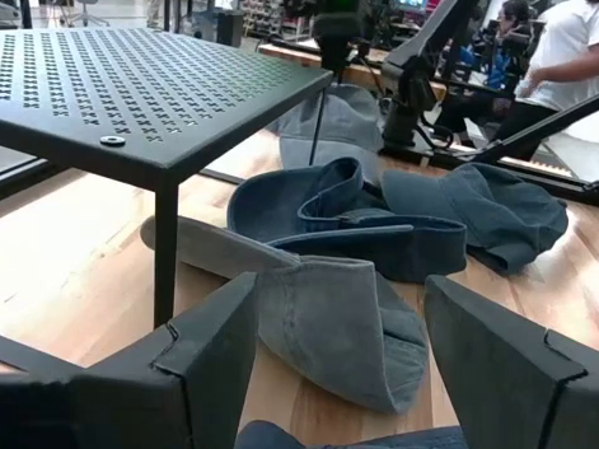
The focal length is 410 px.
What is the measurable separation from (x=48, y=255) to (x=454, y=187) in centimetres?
43.1

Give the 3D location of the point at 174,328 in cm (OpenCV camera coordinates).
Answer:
(-2.2, 1.9, 7.4)

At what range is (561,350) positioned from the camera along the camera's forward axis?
65 millimetres

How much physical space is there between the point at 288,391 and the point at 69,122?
202 millimetres

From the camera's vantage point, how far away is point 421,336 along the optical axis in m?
0.302

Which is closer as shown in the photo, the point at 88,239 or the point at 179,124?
the point at 179,124

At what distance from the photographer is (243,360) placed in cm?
8.9

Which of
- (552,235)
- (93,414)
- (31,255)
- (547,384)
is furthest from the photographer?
(552,235)

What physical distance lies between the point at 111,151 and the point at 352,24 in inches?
18.42

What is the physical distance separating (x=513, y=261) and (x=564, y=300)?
65mm

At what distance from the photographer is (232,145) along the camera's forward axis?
0.729 ft

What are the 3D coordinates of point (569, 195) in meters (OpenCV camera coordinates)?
(0.490, -0.053, 0.733)

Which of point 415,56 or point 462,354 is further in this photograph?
point 415,56

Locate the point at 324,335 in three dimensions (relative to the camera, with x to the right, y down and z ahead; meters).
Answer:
(0.016, 0.068, 0.253)

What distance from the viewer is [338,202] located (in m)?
0.453

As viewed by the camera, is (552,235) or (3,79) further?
(552,235)

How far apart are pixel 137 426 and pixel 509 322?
0.213ft

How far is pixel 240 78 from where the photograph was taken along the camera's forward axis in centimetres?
32.2

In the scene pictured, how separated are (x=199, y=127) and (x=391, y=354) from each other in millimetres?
193

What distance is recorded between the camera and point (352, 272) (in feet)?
0.764

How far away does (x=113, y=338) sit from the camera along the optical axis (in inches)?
11.51

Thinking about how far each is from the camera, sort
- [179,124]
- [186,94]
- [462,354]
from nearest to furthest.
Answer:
[462,354]
[179,124]
[186,94]

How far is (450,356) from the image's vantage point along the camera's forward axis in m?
0.090
